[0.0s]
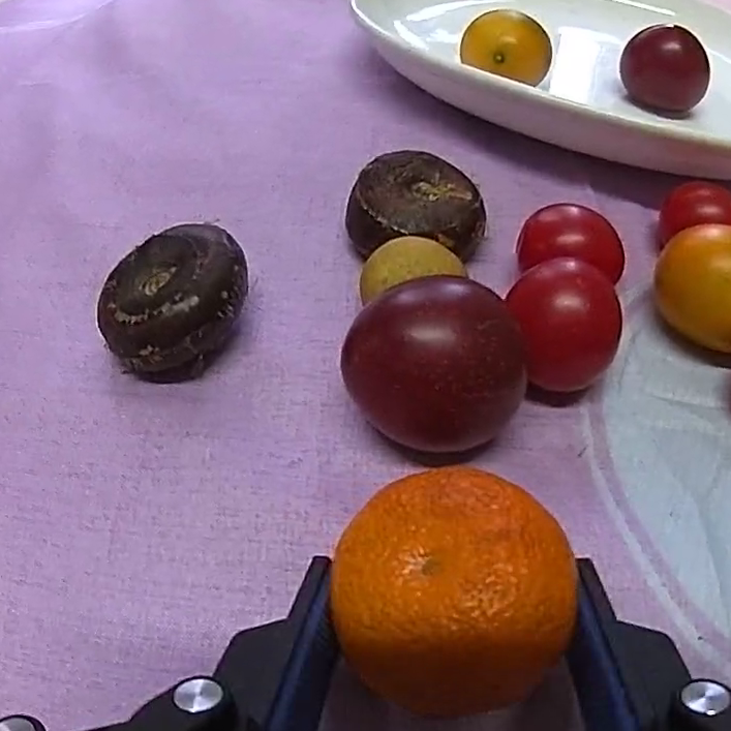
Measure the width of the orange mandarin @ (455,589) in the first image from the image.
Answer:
~4.2 cm
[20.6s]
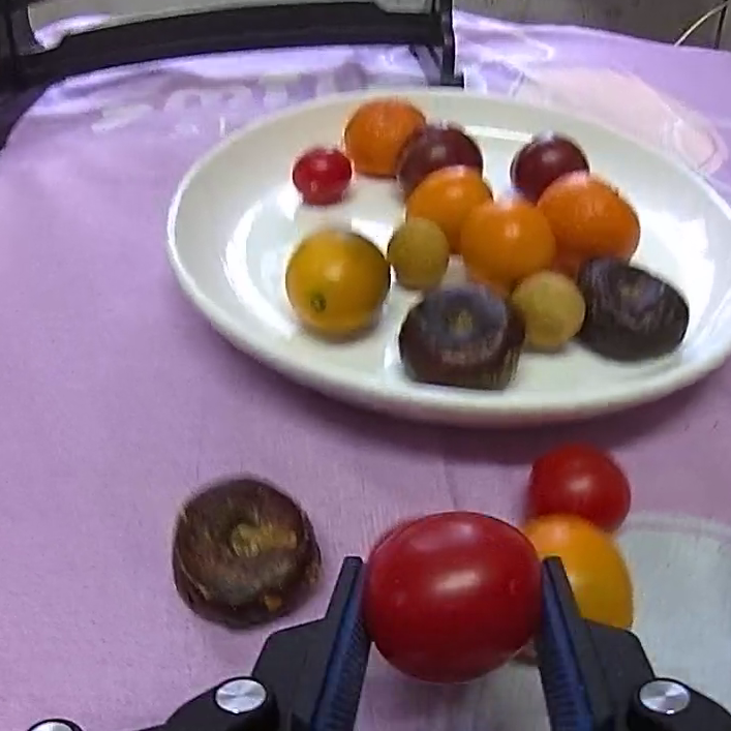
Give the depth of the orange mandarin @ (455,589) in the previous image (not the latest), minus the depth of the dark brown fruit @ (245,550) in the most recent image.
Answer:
-6.5 cm
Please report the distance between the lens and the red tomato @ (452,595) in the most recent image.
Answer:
~10.2 cm
